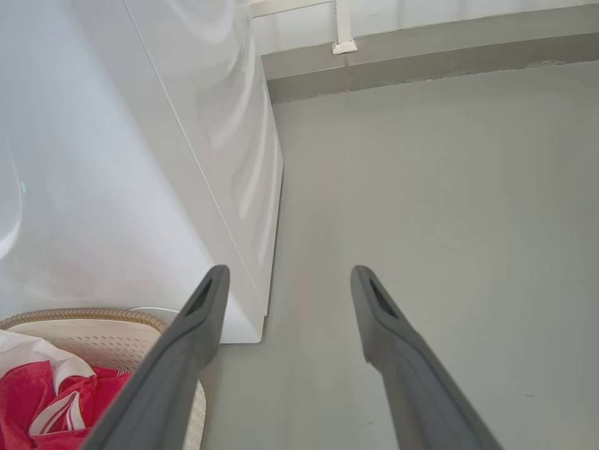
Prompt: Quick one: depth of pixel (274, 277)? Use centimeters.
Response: about 52.0 cm

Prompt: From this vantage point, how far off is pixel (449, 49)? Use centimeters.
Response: about 90.7 cm

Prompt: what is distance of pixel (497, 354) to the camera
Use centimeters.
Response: about 39.2 cm

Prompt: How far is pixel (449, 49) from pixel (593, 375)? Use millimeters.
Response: about 863 mm

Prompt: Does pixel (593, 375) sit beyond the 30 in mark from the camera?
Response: no

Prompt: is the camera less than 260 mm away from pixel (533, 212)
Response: no

